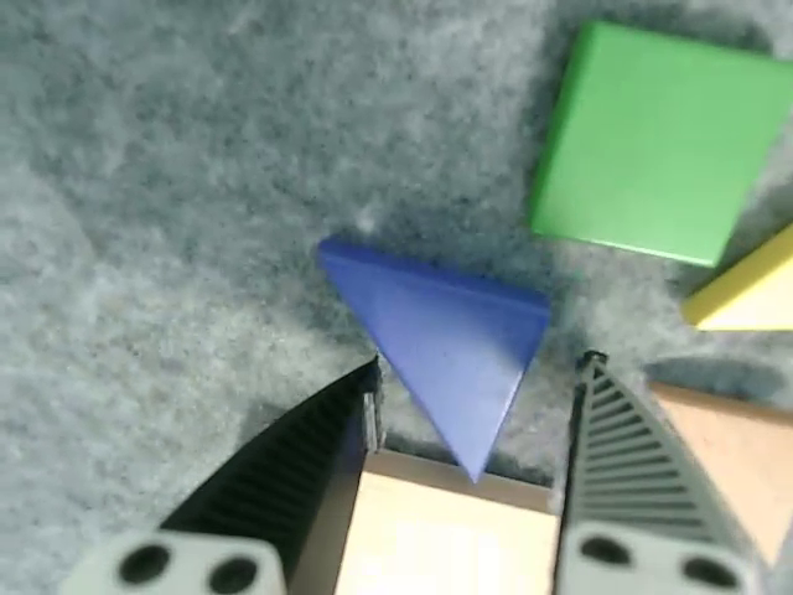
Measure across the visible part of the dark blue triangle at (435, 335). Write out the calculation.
Actual size ≈ 3.0 cm
Edges: (391, 366), (508, 284)
Apparent size = √((508 - 391)² + (366 - 284)²) = 143 px
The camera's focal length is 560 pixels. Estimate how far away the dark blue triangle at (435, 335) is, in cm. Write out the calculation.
Depth = focal length × actual size / apparent size = 560 × 3.0 / 143 = 11.7 cm
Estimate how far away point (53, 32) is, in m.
0.102
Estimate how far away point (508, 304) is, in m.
0.108
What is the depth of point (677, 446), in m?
0.092
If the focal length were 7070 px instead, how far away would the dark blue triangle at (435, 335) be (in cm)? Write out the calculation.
Depth = focal length × actual size / apparent size = 7070 × 3.0 / 143 = 148.3 cm
